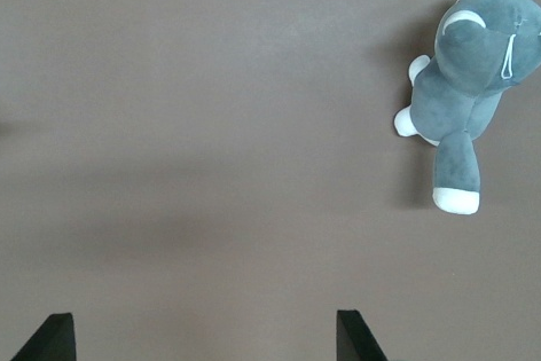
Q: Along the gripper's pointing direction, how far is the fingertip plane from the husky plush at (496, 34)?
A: The fingertips would draw even with the husky plush at (496, 34) after a forward move of 31.2 centimetres.
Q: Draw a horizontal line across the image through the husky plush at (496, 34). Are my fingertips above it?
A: No.
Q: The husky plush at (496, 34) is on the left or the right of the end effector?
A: For alignment with the husky plush at (496, 34), the direction of travel is right.
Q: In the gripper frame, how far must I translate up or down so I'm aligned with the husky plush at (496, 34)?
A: The gripper's vertical error to the husky plush at (496, 34), expressed in its own frame, is 15.1 centimetres up.
